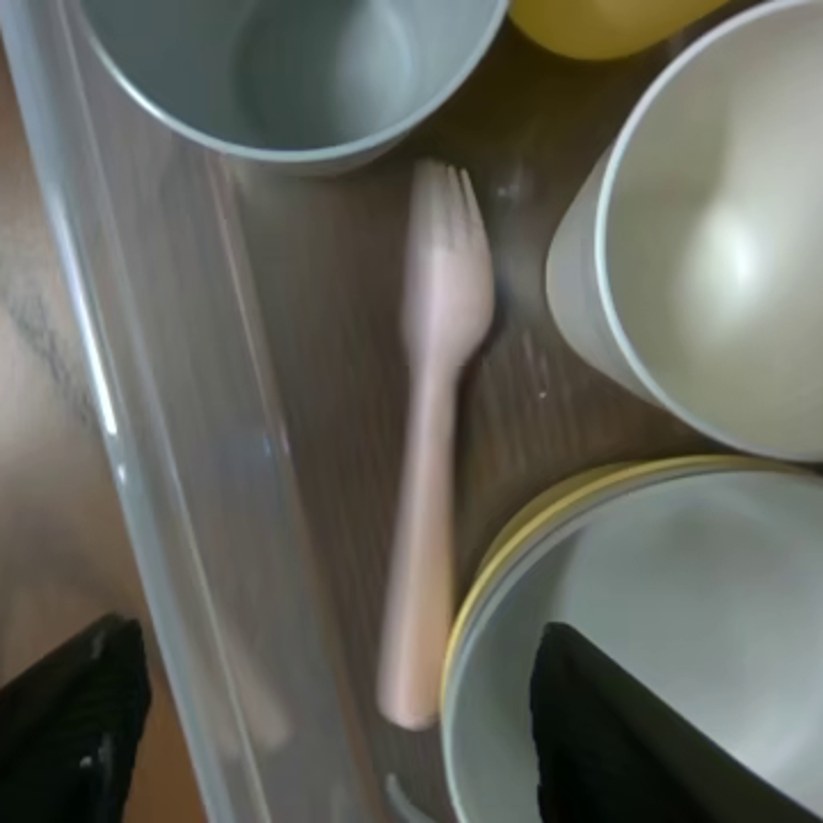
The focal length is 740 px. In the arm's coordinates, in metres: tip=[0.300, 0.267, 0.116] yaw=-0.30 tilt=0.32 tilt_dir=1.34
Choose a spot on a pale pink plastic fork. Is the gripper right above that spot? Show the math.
Pale pink plastic fork: pixel (421, 435)
Where the gripper would land: (341, 480)
Error right in the picture ≈ 0.023 m
Error up in the picture ≈ 0.014 m
Picture right, in the arm's axes = (cos(yaw), sin(yaw)) = (cos(-0.30), sin(-0.30)) = (0.955, -0.296)
Picture up, in the arm's axes = (-sin(yaw), cos(yaw)) = (0.296, 0.955)
Move = error right × picture right + error up × picture up = 0.023 × (0.955, -0.296) + 0.014 × (0.296, 0.955) = (0.026, 0.007) m
New position = tip + move = (0.300, 0.267) + (0.026, 0.007) = (0.326, 0.274) m
Distance to move = √(0.026² + 0.007²) = 0.027 m
Lined up (within 0.02 m)? 0.027 ≥ 0.02, so no
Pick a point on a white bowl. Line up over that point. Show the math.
White bowl: pixel (728, 652)
Where the gripper would land: (341, 480)
Error right in the picture ≈ 0.113 m
Error up in the picture ≈ -0.047 m
Picture right, in the arm's axes = (cos(yaw), sin(yaw)) = (cos(-0.30), sin(-0.30)) = (0.955, -0.296)
Picture up, in the arm's axes = (-sin(yaw), cos(yaw)) = (0.296, 0.955)
Move = error right × picture right + error up × picture up = 0.113 × (0.955, -0.296) + (-0.047) × (0.296, 0.955) = (0.094, -0.078) m
New position = tip + move = (0.300, 0.267) + (0.094, -0.078) = (0.394, 0.189) m
Distance to move = √(0.094² + (-0.078)²) = 0.122 m
Lined up before moving (within 0.02 m)? 0.122 ≥ 0.02, so no
